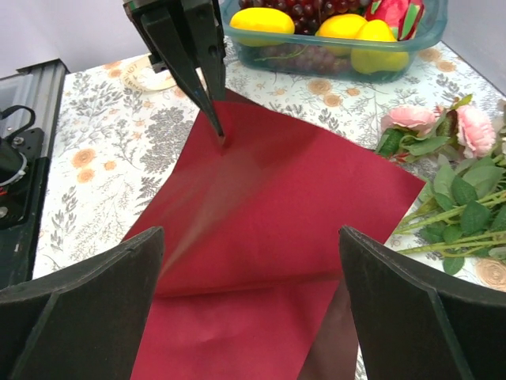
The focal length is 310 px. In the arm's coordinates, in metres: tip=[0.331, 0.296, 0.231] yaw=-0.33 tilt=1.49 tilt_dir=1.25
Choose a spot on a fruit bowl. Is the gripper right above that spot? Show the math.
Fruit bowl: at (303, 55)
Where the gripper would land: (273, 328)
Gap right in the picture ≈ 0.064 m
Gap up in the picture ≈ 0.407 m
Picture right, in the arm's axes = (cos(yaw), sin(yaw)) = (cos(-0.33), sin(-0.33)) = (0.946, -0.324)
Picture up, in the arm's axes = (-sin(yaw), cos(yaw)) = (0.324, 0.946)
Move = gap right * picture right + gap up * picture up = 0.064 * (0.946, -0.324) + 0.407 * (0.324, 0.946) = (0.192, 0.364) m
Target = tip + move = (0.331, 0.296) + (0.192, 0.364) = (0.523, 0.660) m
Length of the move = sqrt(0.192^2 + 0.364^2) = 0.412 m
Lined up (within 0.02 m)? 0.412 >= 0.02, so no
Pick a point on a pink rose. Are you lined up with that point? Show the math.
Pink rose: at (477, 134)
Where the gripper would land: (273, 328)
Gap right in the picture ≈ 0.248 m
Gap up in the picture ≈ 0.196 m
Picture right, in the arm's axes = (cos(yaw), sin(yaw)) = (cos(-0.33), sin(-0.33)) = (0.946, -0.324)
Picture up, in the arm's axes = (-sin(yaw), cos(yaw)) = (0.324, 0.946)
Move = gap right * picture right + gap up * picture up = 0.248 * (0.946, -0.324) + 0.196 * (0.324, 0.946) = (0.298, 0.105) m
Target = tip + move = (0.331, 0.296) + (0.298, 0.105) = (0.629, 0.401) m
Length of the move = sqrt(0.298^2 + 0.105^2) = 0.316 m
Lined up (within 0.02 m)? 0.316 >= 0.02, so no
